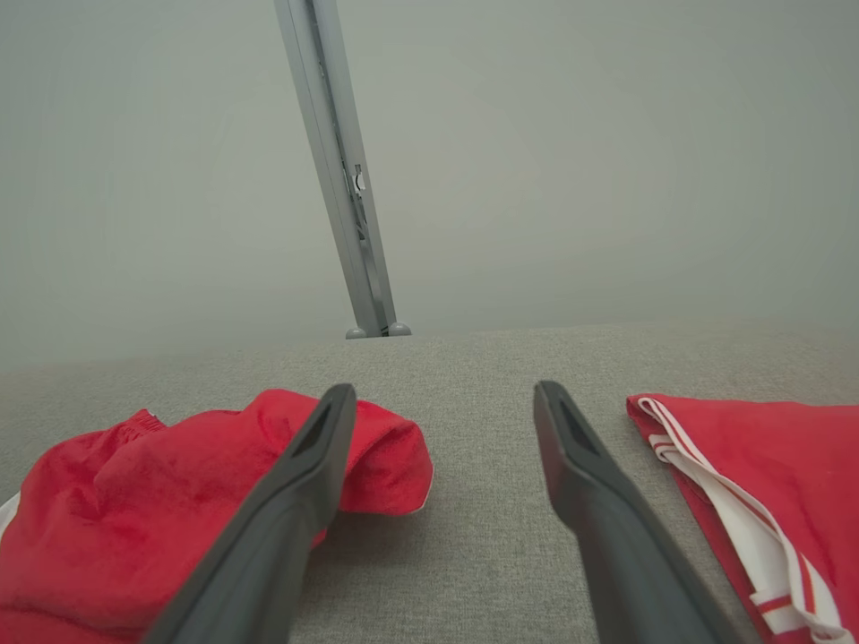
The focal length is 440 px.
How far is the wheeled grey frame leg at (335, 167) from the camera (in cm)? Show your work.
True size ≈ 7.4 cm
Edge pixels: (317, 172), (366, 161)
Apparent size = √((366 - 317)² + (172 - 161)²) = 50 px
Distance = focal length × true size / apparent size = 440 × 7.4 / 50 = 65.1 cm
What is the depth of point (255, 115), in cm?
61.4
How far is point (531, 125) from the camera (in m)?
0.583
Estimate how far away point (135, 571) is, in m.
0.189
